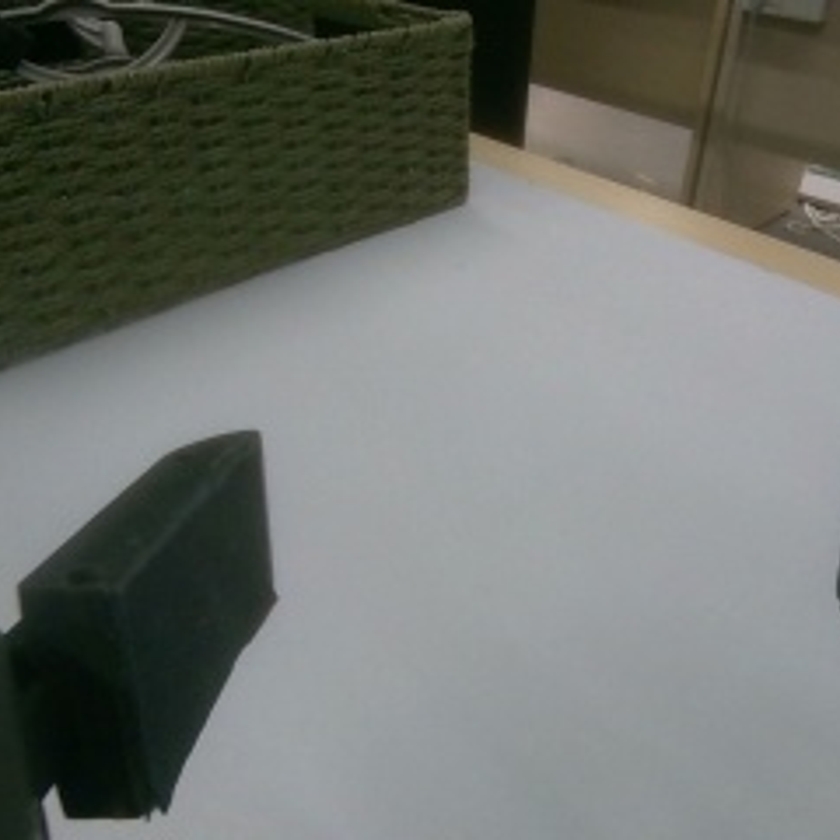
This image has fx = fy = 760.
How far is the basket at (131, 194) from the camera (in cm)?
36.3
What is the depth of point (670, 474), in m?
0.319
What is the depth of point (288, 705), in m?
0.231
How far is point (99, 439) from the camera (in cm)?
32.8
